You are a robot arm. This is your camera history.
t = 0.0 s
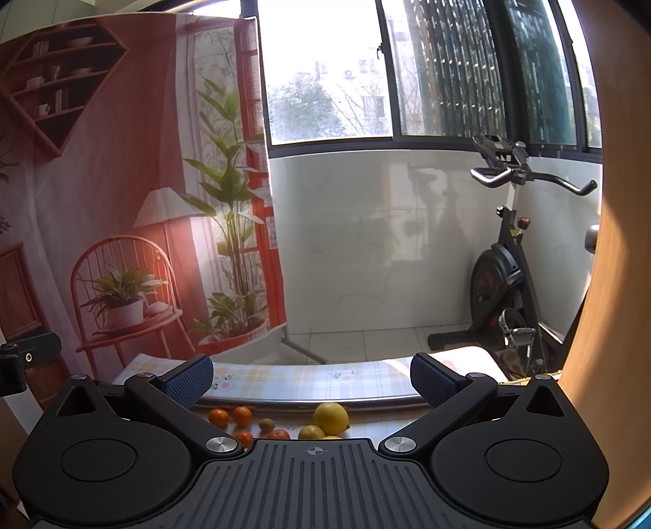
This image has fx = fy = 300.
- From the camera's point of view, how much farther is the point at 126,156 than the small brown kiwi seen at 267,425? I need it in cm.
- Estimated 34.8 cm.
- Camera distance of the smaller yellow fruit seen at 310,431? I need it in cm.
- Its depth is about 44.8 cm.
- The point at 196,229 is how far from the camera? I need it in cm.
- Estimated at 110.2 cm.
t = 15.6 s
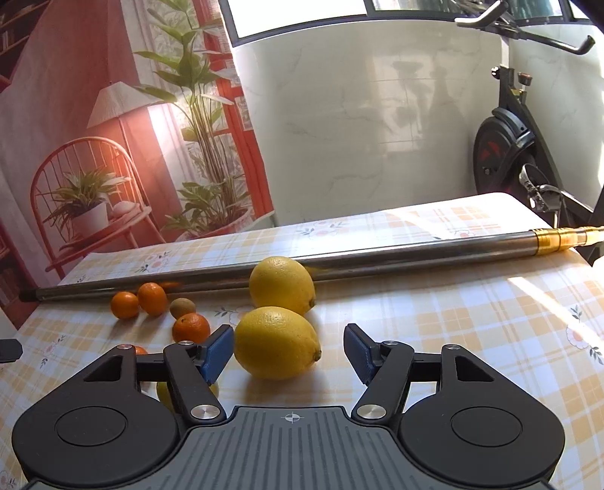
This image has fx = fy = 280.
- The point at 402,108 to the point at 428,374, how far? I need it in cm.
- Roughly 134.1 cm in a straight line.
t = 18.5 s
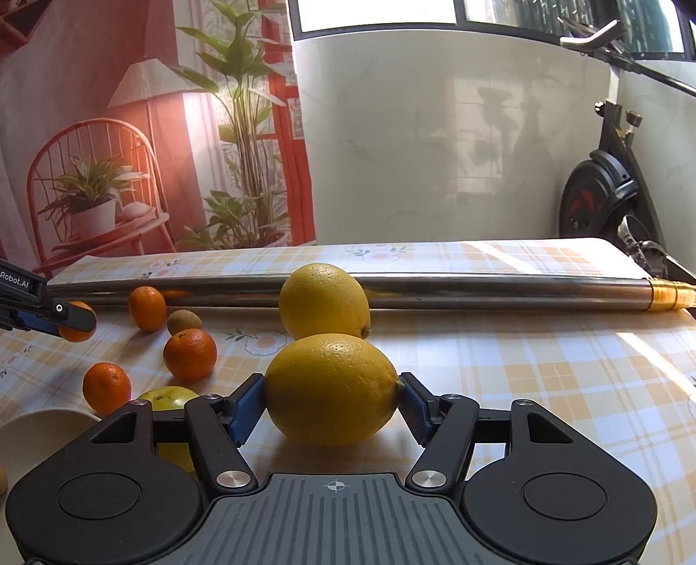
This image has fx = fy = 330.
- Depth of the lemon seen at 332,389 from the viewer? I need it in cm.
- It's roughly 11.5 cm from the lens.
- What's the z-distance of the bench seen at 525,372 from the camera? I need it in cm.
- I'd say 18.1 cm.
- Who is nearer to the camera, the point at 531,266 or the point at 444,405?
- the point at 444,405
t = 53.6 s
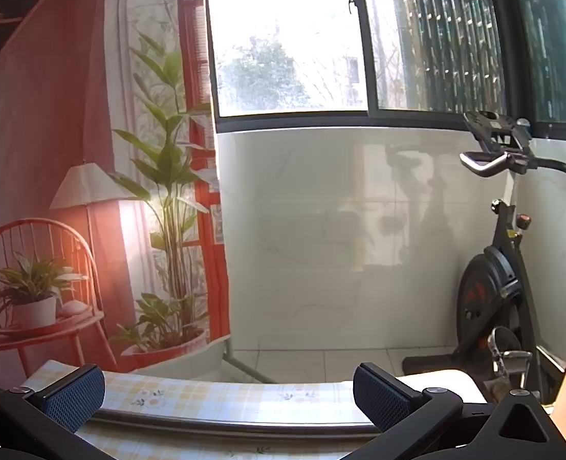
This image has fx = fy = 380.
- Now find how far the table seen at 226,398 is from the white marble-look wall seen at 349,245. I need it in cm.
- Looks like 106.5 cm.
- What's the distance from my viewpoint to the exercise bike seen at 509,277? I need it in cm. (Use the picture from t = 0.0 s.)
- Estimated at 102.9 cm.
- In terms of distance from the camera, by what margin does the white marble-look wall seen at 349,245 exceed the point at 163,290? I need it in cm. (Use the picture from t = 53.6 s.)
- Estimated 34.5 cm.
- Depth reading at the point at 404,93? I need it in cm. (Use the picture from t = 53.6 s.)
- Depth: 163.0 cm.
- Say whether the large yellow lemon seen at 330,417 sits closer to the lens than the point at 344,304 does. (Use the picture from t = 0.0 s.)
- Yes
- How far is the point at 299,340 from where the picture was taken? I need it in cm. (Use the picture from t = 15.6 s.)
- 18.4 cm, roughly.
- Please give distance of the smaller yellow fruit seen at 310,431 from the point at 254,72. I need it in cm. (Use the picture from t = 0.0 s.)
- About 133.8 cm.
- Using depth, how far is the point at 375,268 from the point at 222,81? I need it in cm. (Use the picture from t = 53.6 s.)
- Roughly 106.0 cm in a straight line.
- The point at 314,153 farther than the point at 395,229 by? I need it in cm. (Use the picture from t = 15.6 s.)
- The point at 314,153 is farther by 91.3 cm.
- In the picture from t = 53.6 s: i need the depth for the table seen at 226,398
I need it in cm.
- Estimated at 64.6 cm.
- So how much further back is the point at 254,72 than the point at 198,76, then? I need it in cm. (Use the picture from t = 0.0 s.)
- About 14.6 cm further away.
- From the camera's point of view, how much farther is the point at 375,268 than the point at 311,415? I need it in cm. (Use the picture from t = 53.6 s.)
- 103.3 cm more distance.
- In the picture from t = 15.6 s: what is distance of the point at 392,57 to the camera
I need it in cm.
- The camera is 94.8 cm from the point at 392,57.
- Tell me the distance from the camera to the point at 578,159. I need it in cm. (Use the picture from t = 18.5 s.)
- Its depth is about 107.5 cm.
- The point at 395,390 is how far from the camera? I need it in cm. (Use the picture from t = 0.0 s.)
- I'd estimate 57.4 cm.
